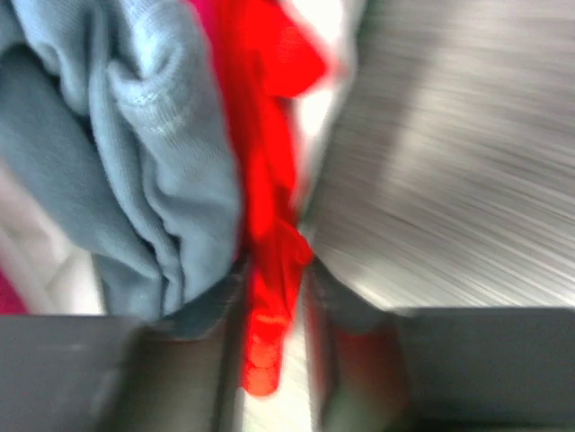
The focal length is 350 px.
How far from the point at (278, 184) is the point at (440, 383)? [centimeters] That's roughly 8 centimeters.
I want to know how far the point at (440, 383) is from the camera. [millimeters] Somewhere near 31 millimeters.
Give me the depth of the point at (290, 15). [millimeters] Its depth is about 78 millimeters.
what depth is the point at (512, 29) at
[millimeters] The point at (512, 29) sits about 87 millimeters away.
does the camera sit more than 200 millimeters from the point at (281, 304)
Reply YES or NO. NO.
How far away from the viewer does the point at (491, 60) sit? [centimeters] 9 centimeters.
